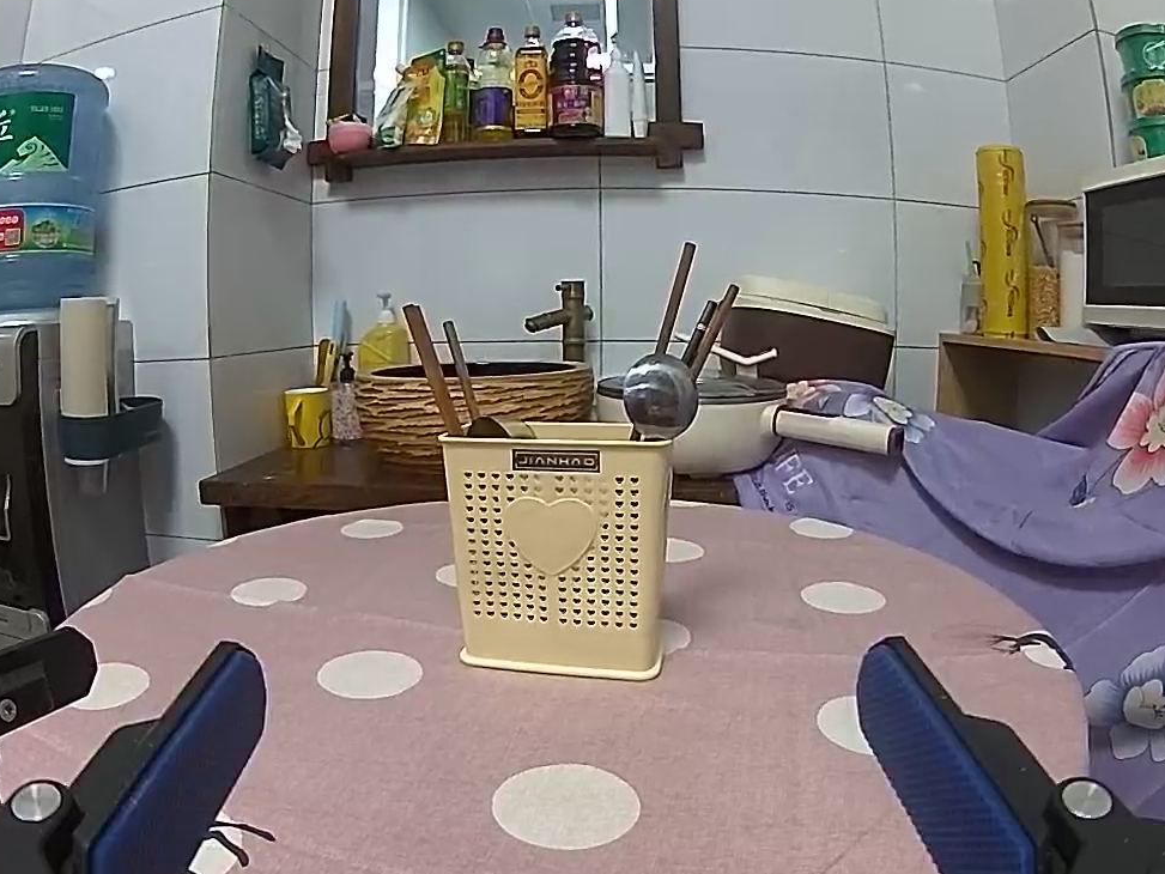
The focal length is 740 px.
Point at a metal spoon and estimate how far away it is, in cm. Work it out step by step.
Pixel: (662, 394)
Endpoints: (659, 354), (659, 438)
Span in the image = 438 - 354 = 84 px
Physical span: about 4.9 cm
Distance from the camera = focal length * physical span / span in the image = 740 * 4.9 / 84 = 43.2 cm
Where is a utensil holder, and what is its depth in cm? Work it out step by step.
Pixel: (562, 513)
Endpoints: (454, 547), (663, 552)
Span in the image = sqrt((663 - 454)^2 + (552 - 547)^2) = 209 px
Physical span: about 13.2 cm
Distance from the camera = focal length * physical span / span in the image = 740 * 13.2 / 209 = 46.7 cm
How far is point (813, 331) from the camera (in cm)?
113.4
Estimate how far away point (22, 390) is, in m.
0.813
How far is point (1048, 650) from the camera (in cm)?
41.9
